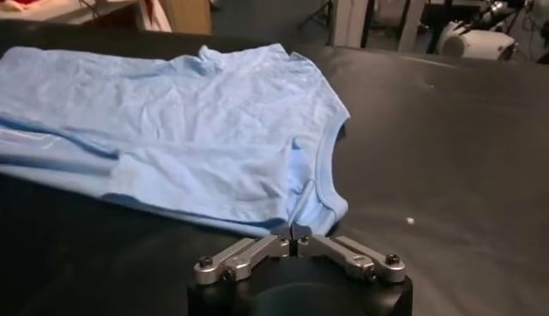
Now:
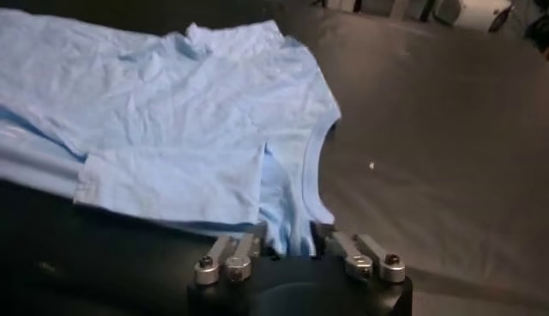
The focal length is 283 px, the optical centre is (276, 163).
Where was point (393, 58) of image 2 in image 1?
[410, 90]
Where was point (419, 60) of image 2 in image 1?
[439, 91]
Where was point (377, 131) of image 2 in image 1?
[402, 172]
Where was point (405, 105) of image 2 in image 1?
[432, 140]
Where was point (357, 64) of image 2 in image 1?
[371, 97]
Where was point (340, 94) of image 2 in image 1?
[354, 130]
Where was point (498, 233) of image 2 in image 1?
out of view
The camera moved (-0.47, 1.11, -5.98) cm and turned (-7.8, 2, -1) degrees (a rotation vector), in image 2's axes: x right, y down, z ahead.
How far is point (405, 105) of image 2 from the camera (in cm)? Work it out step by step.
In image 1: (432, 140)
Lens distortion: small
Without the rotation = (432, 140) rotated by (7.8, -2, 1) degrees = (423, 104)
Parallax in x = 423 - 405 = 18 px
Pixels from centre = 423 - 276 = 147 px
Depth = (focal length * move right - pixels from centre * move ahead) / parallax = (283 * (-0.47) - 147 * (-5.98)) / 18 = (-133.01 - (-879.06)) / 18 = 746.05 / 18 = 41.4 cm
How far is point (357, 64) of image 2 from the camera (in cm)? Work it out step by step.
In image 1: (371, 97)
Lens distortion: small
Without the rotation = (371, 97) rotated by (7.8, -2, 1) degrees = (365, 57)
Parallax in x = 365 - 357 = 8 px, too small to triangulate
Depth ≈ 47.3 cm
